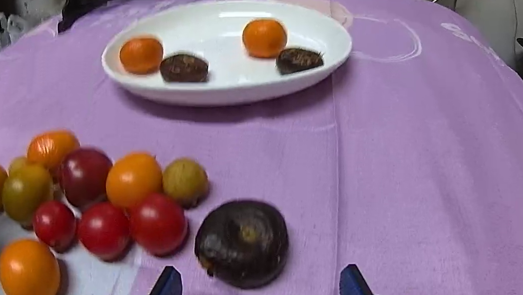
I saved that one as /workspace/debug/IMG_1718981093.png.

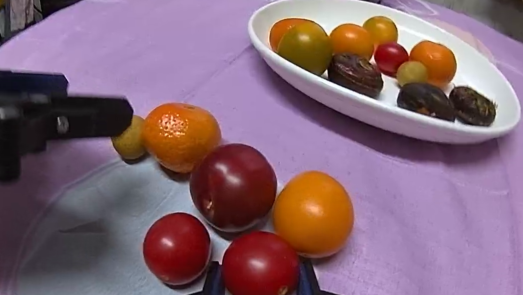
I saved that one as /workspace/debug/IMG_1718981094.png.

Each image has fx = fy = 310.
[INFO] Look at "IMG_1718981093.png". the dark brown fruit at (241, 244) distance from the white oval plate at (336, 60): 178 mm
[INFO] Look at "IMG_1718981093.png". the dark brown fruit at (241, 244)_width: 44 mm
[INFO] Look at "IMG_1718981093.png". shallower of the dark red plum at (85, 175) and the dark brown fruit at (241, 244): the dark brown fruit
